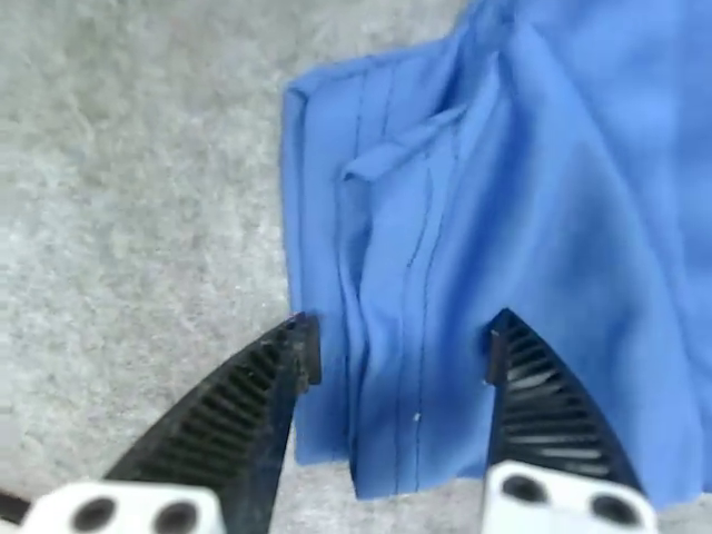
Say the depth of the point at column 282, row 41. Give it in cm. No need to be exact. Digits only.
10
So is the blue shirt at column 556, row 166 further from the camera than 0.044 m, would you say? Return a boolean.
true
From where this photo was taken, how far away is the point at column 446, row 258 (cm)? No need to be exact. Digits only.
12
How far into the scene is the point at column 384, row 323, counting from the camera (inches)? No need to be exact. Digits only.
5
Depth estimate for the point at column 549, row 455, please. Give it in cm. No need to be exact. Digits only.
8
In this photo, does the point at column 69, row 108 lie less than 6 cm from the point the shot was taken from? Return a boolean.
false
